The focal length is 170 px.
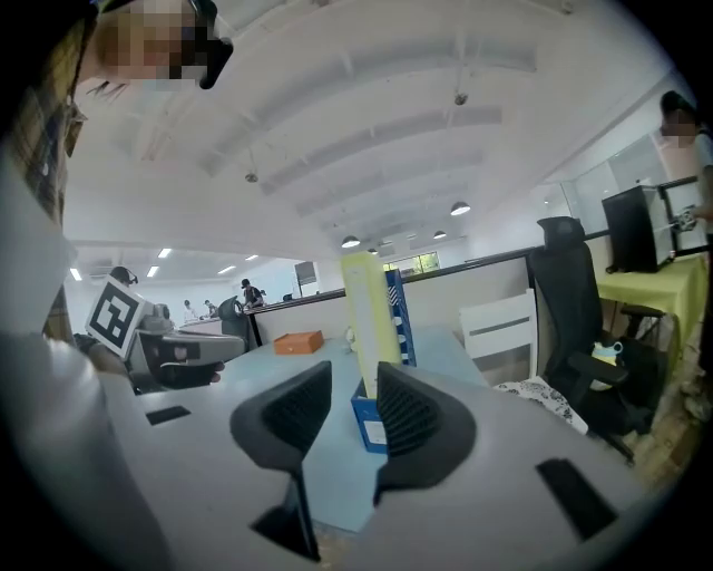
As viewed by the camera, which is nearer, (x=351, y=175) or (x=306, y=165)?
(x=306, y=165)

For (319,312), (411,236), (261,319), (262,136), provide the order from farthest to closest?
(411,236) > (262,136) > (261,319) > (319,312)

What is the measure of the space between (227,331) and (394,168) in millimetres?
4239

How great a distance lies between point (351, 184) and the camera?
381.0 centimetres

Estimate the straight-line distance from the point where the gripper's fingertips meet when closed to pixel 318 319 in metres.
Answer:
0.932

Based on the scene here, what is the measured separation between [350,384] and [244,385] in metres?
0.419

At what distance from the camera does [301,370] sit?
0.599 m

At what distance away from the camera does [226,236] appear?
269.8cm

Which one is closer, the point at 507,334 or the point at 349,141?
the point at 507,334

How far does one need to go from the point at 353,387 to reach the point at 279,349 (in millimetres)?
564

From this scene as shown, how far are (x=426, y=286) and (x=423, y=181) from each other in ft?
13.889

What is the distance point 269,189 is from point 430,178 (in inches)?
155.34

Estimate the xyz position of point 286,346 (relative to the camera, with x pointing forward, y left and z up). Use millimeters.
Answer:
(810, 373, -338)

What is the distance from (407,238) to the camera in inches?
242.51

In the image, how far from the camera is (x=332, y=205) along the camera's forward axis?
14.624ft

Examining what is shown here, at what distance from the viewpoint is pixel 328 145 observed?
8.514 feet

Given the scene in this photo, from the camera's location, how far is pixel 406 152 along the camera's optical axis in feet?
9.706

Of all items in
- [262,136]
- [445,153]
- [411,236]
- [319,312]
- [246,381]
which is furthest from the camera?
[411,236]

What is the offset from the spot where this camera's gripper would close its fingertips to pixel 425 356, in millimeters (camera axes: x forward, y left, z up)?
(421, -235, -203)

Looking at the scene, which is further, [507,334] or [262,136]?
[262,136]

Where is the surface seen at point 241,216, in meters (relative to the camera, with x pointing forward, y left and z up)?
(2.955, 2.427, 1.341)

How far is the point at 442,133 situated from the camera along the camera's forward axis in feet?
7.933

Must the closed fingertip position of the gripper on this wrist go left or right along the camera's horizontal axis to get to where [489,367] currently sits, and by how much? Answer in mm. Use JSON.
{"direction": "right", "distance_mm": 697}

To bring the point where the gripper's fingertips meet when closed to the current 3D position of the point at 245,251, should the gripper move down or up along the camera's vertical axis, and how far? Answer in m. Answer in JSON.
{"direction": "up", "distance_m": 0.697}

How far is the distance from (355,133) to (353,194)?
5.875ft

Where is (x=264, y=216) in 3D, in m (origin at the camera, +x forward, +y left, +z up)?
(3.530, 2.208, 1.524)

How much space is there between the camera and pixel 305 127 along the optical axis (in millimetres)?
2092
